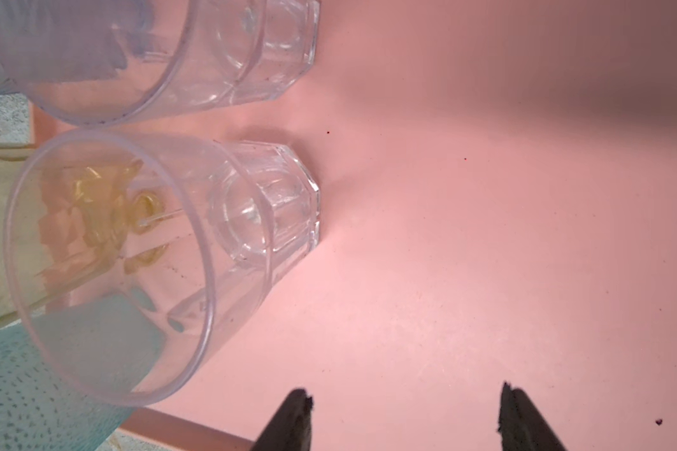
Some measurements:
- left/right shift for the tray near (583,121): 7.5cm right
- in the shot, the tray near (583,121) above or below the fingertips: above
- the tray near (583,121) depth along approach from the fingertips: 10.2cm
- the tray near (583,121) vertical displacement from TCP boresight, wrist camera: 2.4cm up
